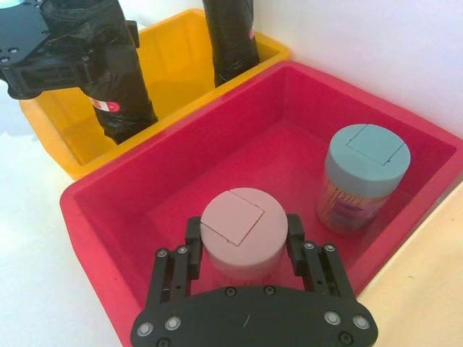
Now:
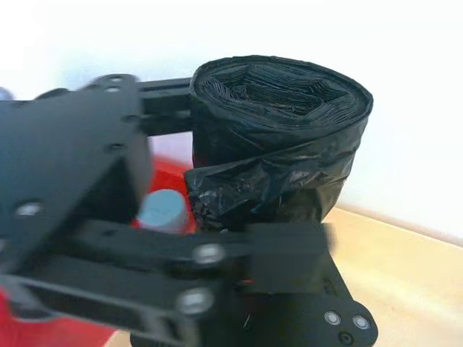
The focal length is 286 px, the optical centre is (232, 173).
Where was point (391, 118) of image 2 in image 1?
out of view
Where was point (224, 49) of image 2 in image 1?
out of view
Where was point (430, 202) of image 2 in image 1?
out of view
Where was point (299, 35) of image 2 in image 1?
out of view
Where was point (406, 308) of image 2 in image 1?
out of view
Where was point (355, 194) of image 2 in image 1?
out of view
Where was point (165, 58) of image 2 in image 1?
out of view
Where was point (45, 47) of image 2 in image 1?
out of view
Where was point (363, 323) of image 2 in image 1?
moved
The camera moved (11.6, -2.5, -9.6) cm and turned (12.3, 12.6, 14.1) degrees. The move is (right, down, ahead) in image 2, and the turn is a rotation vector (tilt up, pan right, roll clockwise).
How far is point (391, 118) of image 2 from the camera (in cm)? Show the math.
Match in image 1: out of view, so can't triangulate
Depth ≈ 19.9 cm
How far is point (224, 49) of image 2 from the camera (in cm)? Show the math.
Match in image 1: out of view, so can't triangulate
Depth ≈ 23.7 cm
